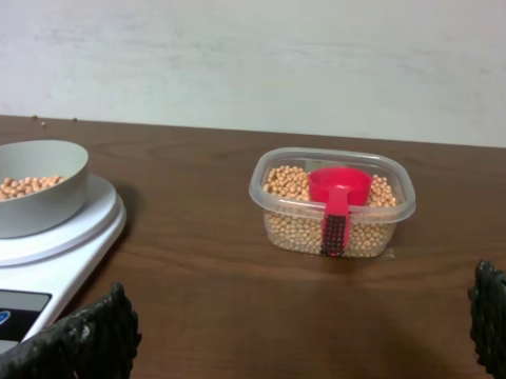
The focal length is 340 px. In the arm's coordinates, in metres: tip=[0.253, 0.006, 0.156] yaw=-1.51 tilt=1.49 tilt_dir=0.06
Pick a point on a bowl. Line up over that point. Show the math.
Bowl: at (15, 217)
Spot straight below the gripper: below the image
Error right in the image ~ -0.223 m
Error up in the image ~ 0.162 m
Image right, in the arm's axes = (cos(yaw), sin(yaw)) = (cos(-1.51), sin(-1.51)) = (0.061, -0.998)
Image up, in the arm's axes = (-sin(yaw), cos(yaw)) = (0.998, 0.061)
Move = error right * image right + error up * image up = -0.223 * (0.061, -0.998) + 0.162 * (0.998, 0.061) = (0.148, 0.232) m
Target = tip + move = (0.253, 0.006) + (0.148, 0.232) = (0.401, 0.238) m
Length of the move = sqrt(0.148**2 + 0.232**2) = 0.275 m
Lined up before the move (within 0.02 m)? 0.275 >= 0.02, so no
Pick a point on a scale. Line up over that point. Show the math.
Scale: at (22, 274)
Spot straight below the gripper: below the image
Error right in the image ~ -0.218 m
Error up in the image ~ 0.142 m
Image right, in the arm's axes = (cos(yaw), sin(yaw)) = (cos(-1.51), sin(-1.51)) = (0.061, -0.998)
Image up, in the arm's axes = (-sin(yaw), cos(yaw)) = (0.998, 0.061)
Move = error right * image right + error up * image up = -0.218 * (0.061, -0.998) + 0.142 * (0.998, 0.061) = (0.128, 0.226) m
Target = tip + move = (0.253, 0.006) + (0.128, 0.226) = (0.381, 0.232) m
Length of the move = sqrt(0.128**2 + 0.226**2) = 0.260 m
Lined up before the move (within 0.02 m)? 0.260 >= 0.02, so no
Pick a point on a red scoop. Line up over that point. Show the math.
Red scoop: at (348, 194)
Spot straight below the gripper: below the image
Error right in the image ~ 0.056 m
Error up in the image ~ 0.211 m
Image right, in the arm's axes = (cos(yaw), sin(yaw)) = (cos(-1.51), sin(-1.51)) = (0.061, -0.998)
Image up, in the arm's axes = (-sin(yaw), cos(yaw)) = (0.998, 0.061)
Move = error right * image right + error up * image up = 0.056 * (0.061, -0.998) + 0.211 * (0.998, 0.061) = (0.214, -0.043) m
Target = tip + move = (0.253, 0.006) + (0.214, -0.043) = (0.467, -0.037) m
Length of the move = sqrt(0.214**2 + (-0.043)**2) = 0.218 m
Lined up before the move (within 0.02 m)? 0.218 >= 0.02, so no
